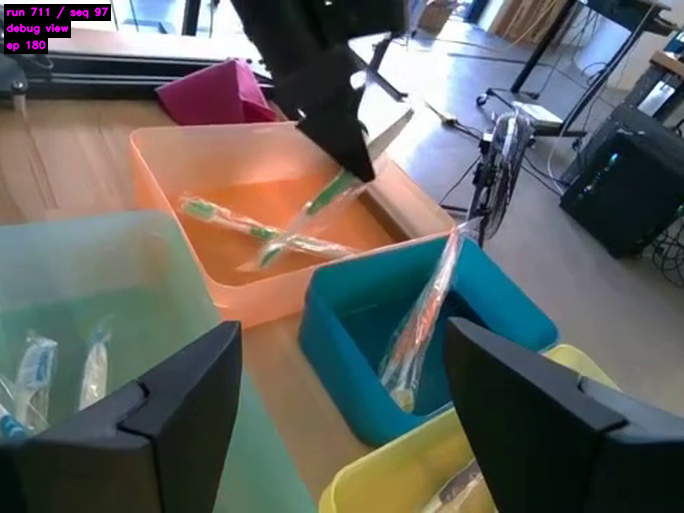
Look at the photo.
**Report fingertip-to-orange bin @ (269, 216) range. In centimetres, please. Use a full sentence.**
The distance separating the orange bin @ (269, 216) from the fingertips is 36.3 centimetres.

